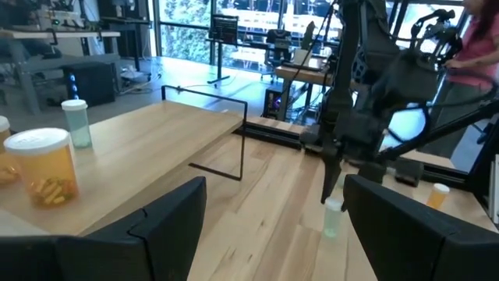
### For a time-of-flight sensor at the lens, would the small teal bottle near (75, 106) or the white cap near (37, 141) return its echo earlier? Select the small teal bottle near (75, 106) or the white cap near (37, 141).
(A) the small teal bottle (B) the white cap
(B) the white cap

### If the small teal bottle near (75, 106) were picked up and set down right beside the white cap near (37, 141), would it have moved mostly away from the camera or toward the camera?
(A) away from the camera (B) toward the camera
(B) toward the camera

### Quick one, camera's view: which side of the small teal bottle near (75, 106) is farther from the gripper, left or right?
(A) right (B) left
(B) left

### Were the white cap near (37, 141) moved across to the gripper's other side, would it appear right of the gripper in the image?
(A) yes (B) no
(A) yes

